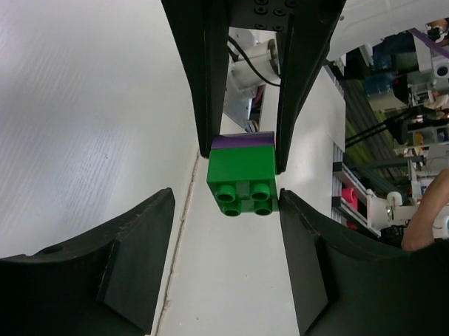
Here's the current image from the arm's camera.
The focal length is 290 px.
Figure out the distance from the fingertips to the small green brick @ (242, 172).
Approximately 24 mm.
